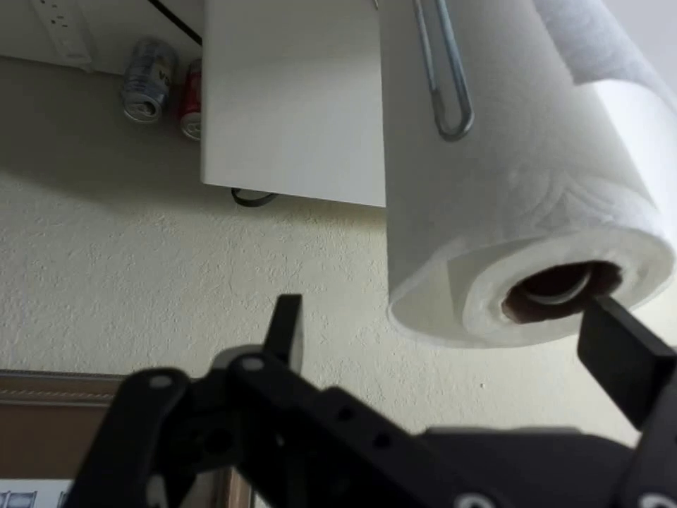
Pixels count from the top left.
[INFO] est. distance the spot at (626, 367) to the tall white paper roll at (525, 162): 6.7 cm
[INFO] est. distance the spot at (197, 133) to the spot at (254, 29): 35.9 cm
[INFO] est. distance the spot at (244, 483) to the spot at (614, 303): 46.0 cm
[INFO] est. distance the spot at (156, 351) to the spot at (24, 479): 16.6 cm
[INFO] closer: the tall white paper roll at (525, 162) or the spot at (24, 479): the tall white paper roll at (525, 162)
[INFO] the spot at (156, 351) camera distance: 58.1 cm
